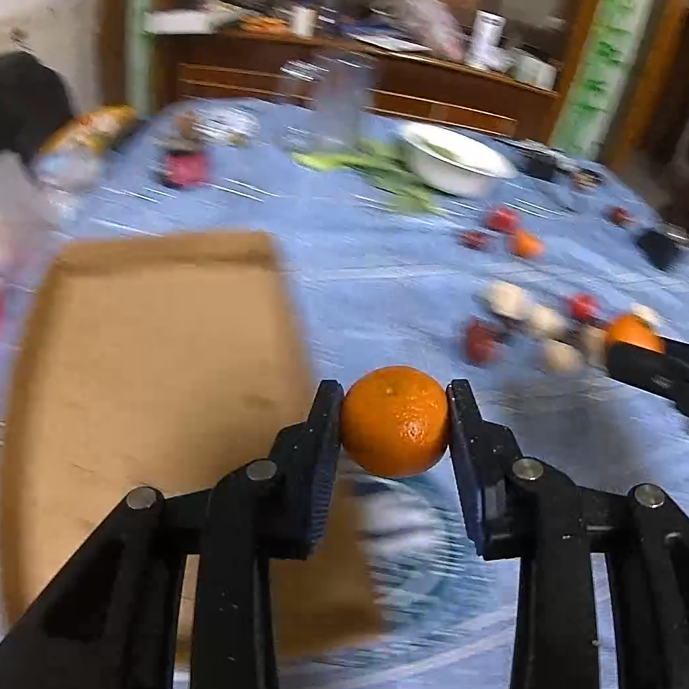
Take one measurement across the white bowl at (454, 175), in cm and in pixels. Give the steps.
Physical size: about 13.0 cm
Edges: (404, 143), (497, 181)
Apparent size = sqrt((497 - 404)^2 + (181 - 143)^2) = 100 px
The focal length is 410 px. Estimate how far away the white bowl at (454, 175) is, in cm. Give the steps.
Depth = focal length * physical size / apparent size = 410 * 13.0 / 100 = 53.3 cm
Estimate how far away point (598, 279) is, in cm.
45.0
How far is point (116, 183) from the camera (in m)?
0.390
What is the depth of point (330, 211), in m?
0.437
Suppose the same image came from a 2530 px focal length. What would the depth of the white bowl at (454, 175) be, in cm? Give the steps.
Depth = focal length * physical size / apparent size = 2530 * 13.0 / 100 = 328.9 cm
